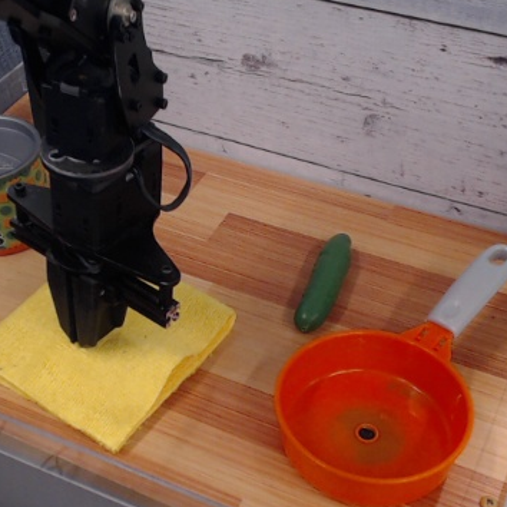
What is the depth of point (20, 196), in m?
0.416
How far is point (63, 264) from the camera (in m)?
0.410
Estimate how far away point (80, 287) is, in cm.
40.7
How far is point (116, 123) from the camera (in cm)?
35.9
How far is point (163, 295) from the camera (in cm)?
39.0
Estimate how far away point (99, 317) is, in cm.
41.2
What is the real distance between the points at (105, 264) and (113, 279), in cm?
0.8
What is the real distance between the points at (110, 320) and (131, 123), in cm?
11.8
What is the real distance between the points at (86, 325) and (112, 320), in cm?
1.7
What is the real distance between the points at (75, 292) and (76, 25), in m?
0.162
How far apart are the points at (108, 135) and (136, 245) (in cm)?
6.0
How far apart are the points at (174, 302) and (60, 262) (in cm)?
5.9
